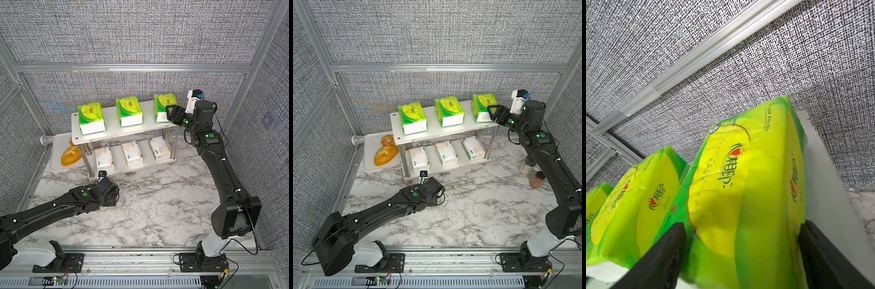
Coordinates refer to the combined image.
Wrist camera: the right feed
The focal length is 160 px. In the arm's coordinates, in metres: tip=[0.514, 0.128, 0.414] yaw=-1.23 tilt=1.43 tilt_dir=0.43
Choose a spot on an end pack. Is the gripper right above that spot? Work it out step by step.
End pack: at (747, 180)
Where the gripper would land: (742, 232)
Offset right in the image ~ 0.013 m
Offset up in the image ~ 0.019 m
Image right, in the arm's axes = (cos(yaw), sin(yaw)) = (cos(-1.23), sin(-1.23)) = (0.334, -0.942)
Image up, in the arm's axes = (-sin(yaw), cos(yaw)) = (0.942, 0.334)
Move = offset right * image right + offset up * image up = 0.013 * (0.334, -0.942) + 0.019 * (0.942, 0.334) = (0.022, -0.006) m
Goal = tip + move = (0.514, 0.128) + (0.022, -0.006) = (0.536, 0.122) m
Length of the move = sqrt(0.022**2 + (-0.006)**2) = 0.023 m
Lined up (within 0.02 m)? 0.023 >= 0.02, so no
